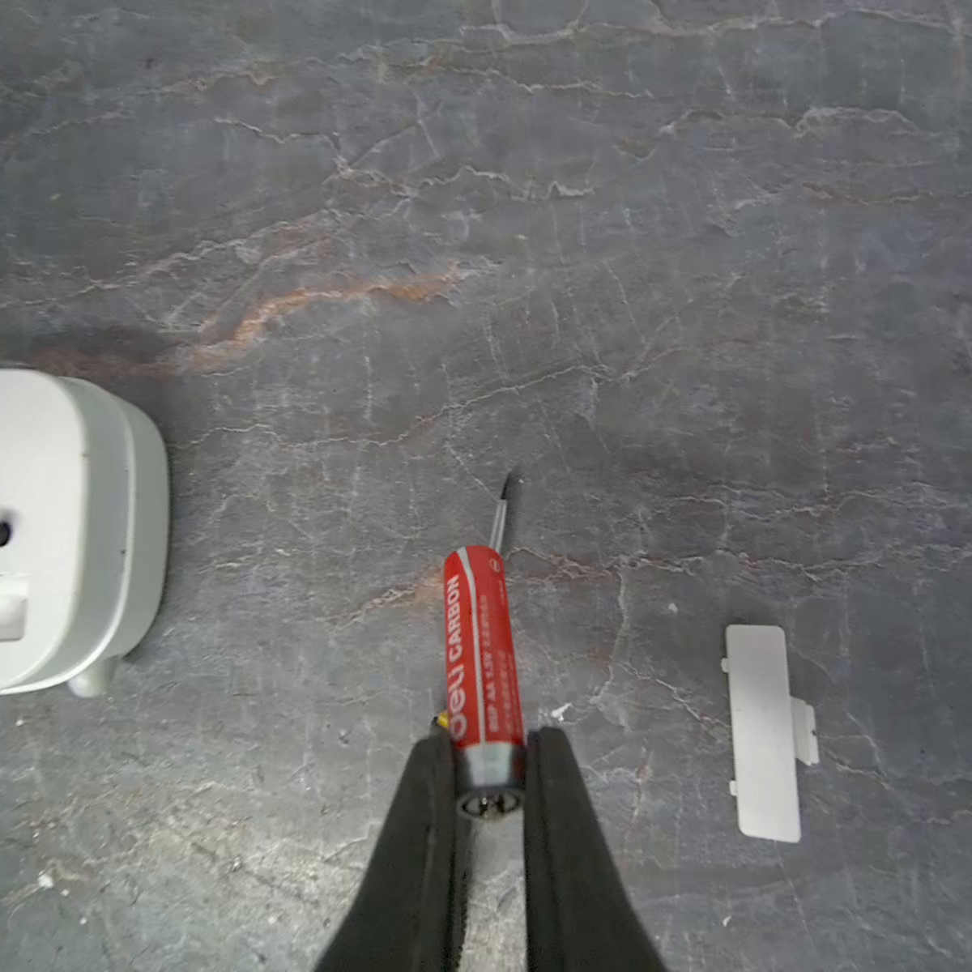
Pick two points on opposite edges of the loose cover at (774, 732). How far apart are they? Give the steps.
True size: about 2.6 cm
Opposite edges: (731, 736), (814, 729)
Apparent size = sqrt((814 - 731)^2 + (736 - 729)^2) = 83 px
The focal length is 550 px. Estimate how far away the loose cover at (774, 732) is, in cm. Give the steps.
Depth = focal length * true size / apparent size = 550 * 2.6 / 83 = 17.2 cm
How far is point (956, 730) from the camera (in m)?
0.17
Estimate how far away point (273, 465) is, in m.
0.19
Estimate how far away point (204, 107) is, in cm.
22.1
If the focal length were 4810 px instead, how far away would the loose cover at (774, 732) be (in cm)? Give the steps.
Depth = focal length * true size / apparent size = 4810 * 2.6 / 83 = 150.7 cm
